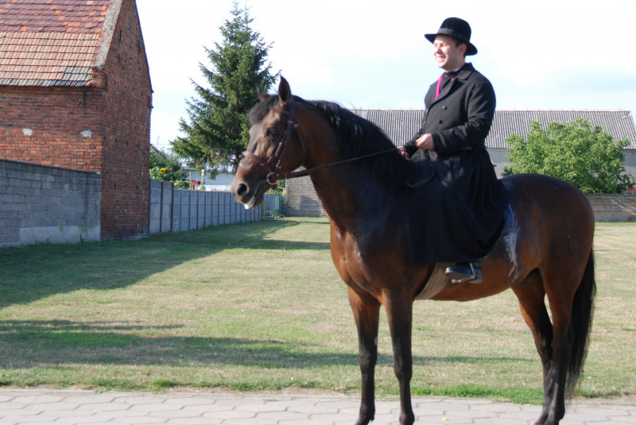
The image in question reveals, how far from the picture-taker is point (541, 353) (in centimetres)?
566

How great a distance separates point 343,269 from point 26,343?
4548 millimetres

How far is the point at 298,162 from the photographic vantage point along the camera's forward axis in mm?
4584

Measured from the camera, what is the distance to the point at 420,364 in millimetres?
7400

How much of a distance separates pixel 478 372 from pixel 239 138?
4514cm

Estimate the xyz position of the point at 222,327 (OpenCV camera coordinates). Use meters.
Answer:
(-1.23, 1.48, 9.28)

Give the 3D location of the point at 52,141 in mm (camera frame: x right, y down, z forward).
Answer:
(-8140, -2197, 22039)

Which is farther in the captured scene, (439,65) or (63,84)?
(63,84)

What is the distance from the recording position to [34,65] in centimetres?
2206

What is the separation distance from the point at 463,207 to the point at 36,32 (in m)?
21.6

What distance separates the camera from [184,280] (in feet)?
47.8

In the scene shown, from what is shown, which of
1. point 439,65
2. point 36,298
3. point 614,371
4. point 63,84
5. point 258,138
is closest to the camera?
point 258,138

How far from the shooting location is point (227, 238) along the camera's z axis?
28.3 meters

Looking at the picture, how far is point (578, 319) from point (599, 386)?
49.3 inches

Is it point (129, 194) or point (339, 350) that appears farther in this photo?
point (129, 194)

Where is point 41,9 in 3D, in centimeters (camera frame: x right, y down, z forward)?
(-921, -676, 2393)

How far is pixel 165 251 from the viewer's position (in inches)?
833

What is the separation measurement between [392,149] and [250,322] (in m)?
5.48

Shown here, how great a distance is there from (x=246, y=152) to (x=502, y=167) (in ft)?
227

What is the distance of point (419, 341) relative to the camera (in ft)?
28.9

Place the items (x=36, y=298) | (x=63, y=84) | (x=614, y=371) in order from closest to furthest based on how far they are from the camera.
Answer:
(x=614, y=371) → (x=36, y=298) → (x=63, y=84)

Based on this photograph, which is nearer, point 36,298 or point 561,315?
point 561,315

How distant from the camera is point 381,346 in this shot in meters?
8.26
